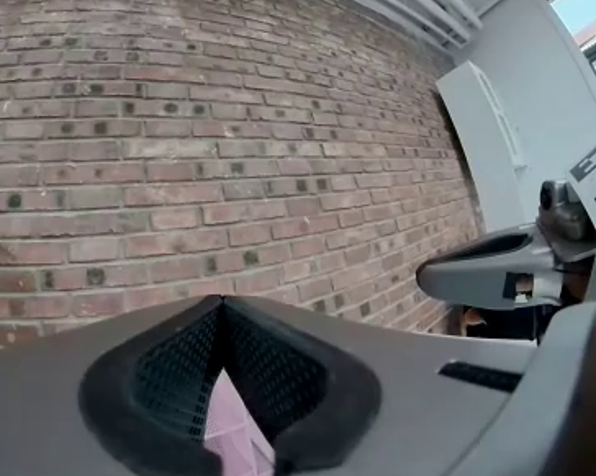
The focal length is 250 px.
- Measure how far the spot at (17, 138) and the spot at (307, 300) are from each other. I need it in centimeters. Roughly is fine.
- Roughly 85 centimeters in a straight line.
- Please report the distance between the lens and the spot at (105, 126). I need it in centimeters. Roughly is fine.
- 42 centimeters or so.
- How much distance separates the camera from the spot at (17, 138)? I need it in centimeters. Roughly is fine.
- The camera is 30 centimeters from the spot at (17, 138).
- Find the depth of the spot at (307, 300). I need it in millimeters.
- The depth is 706 millimeters.
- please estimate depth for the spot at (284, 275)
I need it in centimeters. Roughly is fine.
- Roughly 67 centimeters.
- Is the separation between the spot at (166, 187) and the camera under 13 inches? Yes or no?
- No.
